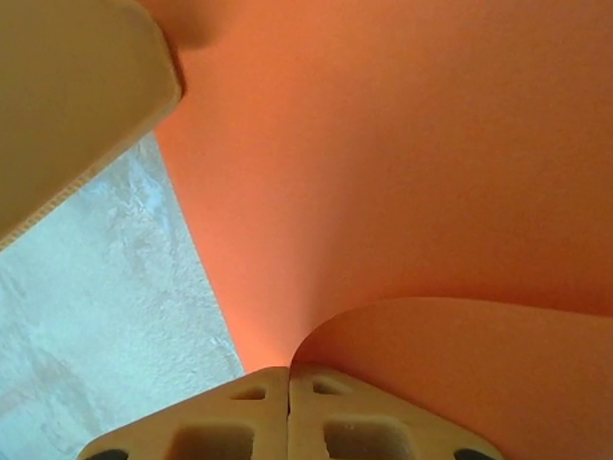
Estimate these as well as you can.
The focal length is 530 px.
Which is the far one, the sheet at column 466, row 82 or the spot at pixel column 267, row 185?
spot at pixel column 267, row 185
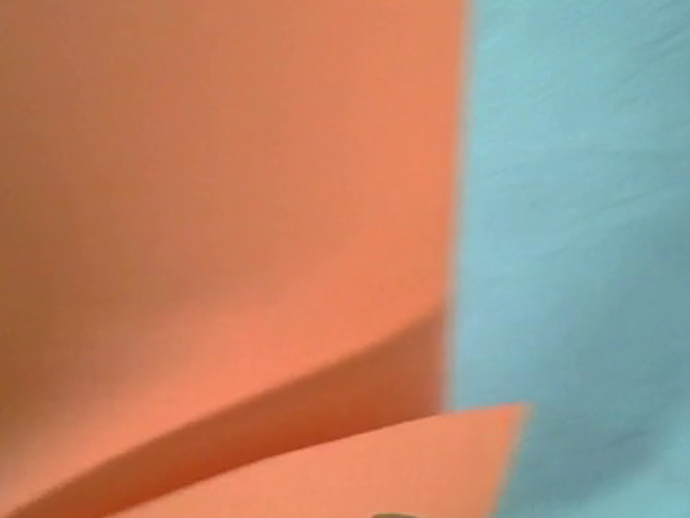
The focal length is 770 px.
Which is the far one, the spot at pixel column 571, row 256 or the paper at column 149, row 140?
spot at pixel column 571, row 256
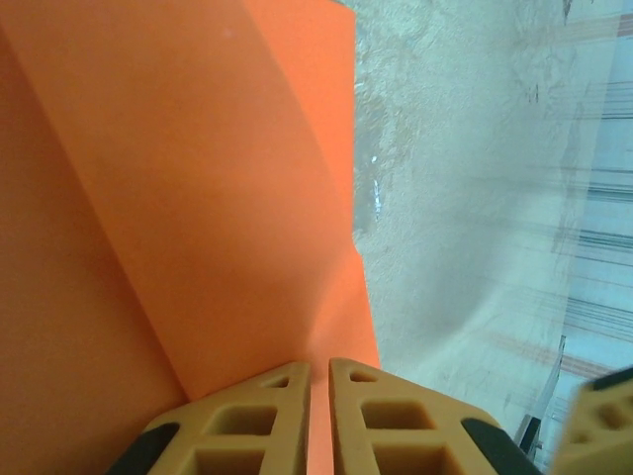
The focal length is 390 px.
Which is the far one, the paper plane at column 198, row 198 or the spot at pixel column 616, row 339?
spot at pixel column 616, row 339
